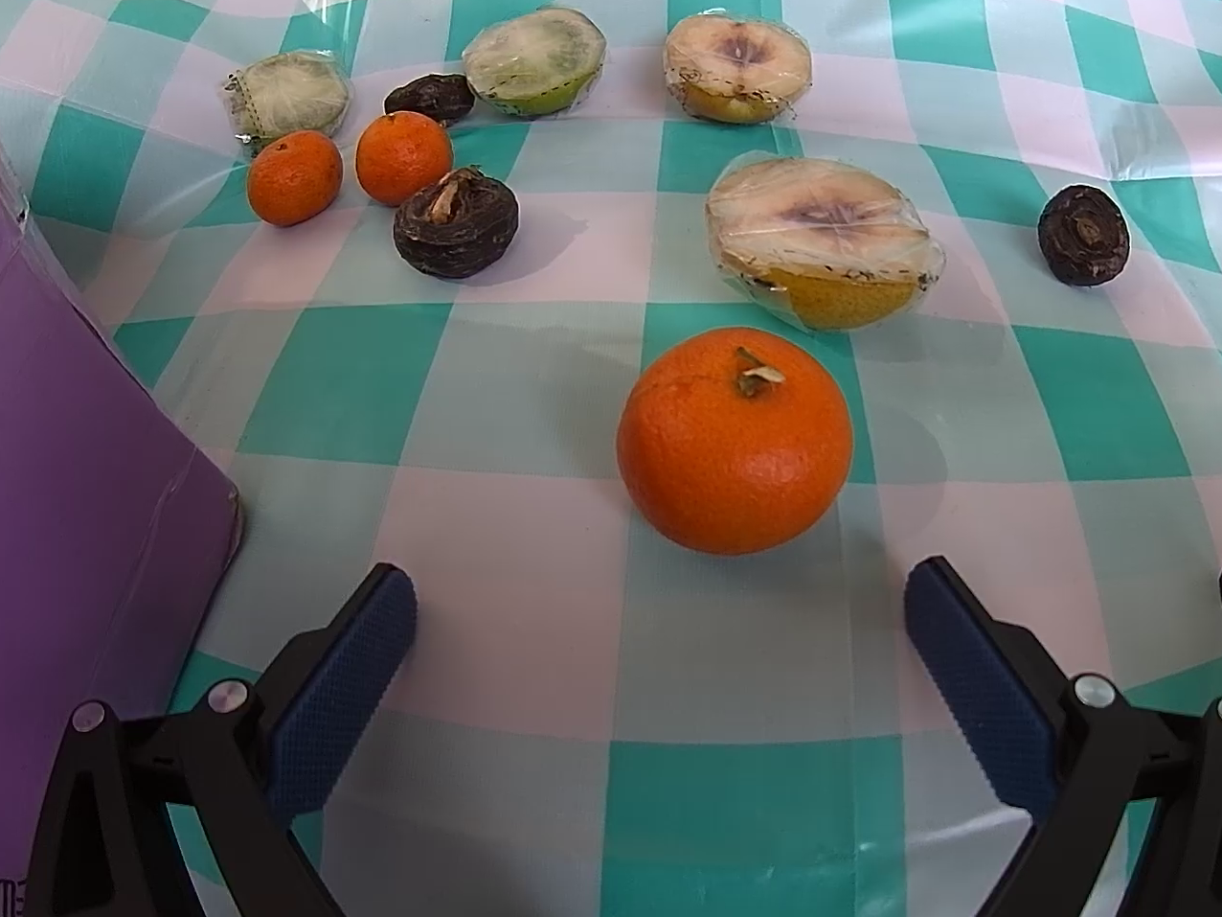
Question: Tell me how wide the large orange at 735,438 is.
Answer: 1.7 in

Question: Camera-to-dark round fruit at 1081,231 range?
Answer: 6.5 in

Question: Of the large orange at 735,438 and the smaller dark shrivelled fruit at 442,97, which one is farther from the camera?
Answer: the smaller dark shrivelled fruit

